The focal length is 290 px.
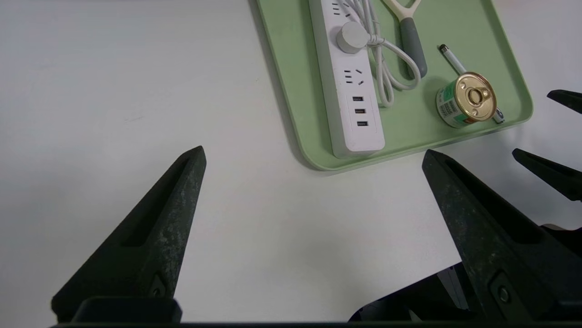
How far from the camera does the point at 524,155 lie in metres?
0.308

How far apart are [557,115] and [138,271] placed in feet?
2.020

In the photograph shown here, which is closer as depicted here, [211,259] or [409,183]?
[211,259]

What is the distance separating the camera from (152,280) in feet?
0.243

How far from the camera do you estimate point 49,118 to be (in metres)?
0.250

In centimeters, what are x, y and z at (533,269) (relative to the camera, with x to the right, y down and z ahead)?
(5.9, 2.5, 7.0)

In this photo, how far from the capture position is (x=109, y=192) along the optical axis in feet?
0.828

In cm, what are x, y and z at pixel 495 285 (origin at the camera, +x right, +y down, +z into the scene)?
(5.8, 3.4, 8.2)

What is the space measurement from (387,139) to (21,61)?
368 millimetres

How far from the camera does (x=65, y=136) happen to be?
25.1 centimetres

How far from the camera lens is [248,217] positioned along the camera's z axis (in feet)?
0.932

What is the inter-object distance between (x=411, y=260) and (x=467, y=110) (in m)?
0.193

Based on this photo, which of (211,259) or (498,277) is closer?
(498,277)

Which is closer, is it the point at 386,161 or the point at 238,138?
the point at 238,138

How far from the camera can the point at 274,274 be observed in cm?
27.9

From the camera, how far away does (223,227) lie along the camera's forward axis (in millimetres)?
275

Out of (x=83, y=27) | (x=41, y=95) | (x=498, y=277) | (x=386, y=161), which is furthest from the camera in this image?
(x=386, y=161)

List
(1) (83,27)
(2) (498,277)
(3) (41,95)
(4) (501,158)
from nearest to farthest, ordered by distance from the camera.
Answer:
(2) (498,277) < (3) (41,95) < (1) (83,27) < (4) (501,158)

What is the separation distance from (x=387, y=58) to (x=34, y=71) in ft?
1.228

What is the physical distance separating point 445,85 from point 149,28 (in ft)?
1.172

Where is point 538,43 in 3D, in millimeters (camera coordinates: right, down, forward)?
(417, -207, 489)

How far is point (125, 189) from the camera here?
0.842 feet

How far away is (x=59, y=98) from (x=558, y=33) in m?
0.743
